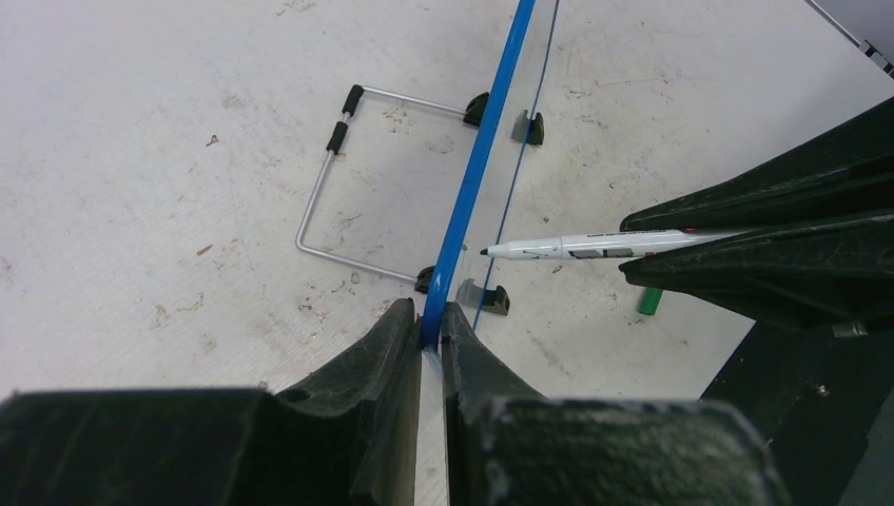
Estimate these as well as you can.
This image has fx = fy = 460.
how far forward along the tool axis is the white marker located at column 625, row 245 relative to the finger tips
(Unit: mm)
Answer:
About 35 millimeters
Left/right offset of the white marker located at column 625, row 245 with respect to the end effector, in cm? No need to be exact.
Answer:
Right by 7 centimeters
